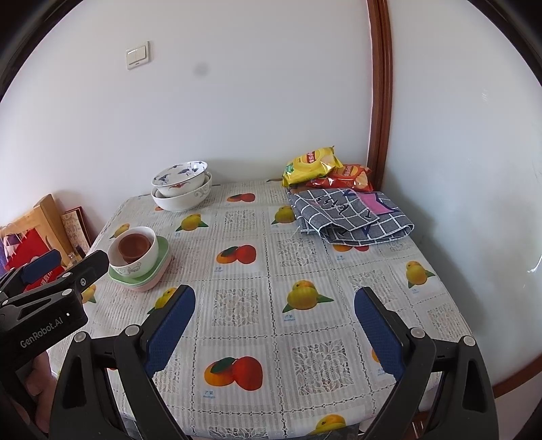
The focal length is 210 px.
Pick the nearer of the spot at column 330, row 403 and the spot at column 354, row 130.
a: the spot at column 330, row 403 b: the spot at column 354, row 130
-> a
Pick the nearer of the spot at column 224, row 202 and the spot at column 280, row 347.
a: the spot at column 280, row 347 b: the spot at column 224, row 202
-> a
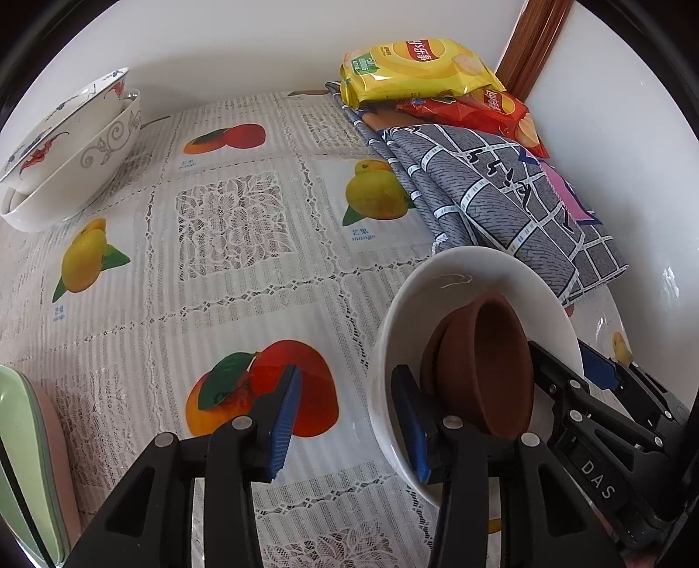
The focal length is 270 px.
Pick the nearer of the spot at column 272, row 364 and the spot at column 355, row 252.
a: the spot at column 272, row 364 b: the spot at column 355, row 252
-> a
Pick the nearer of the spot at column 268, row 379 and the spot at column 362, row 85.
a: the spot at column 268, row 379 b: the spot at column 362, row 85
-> a
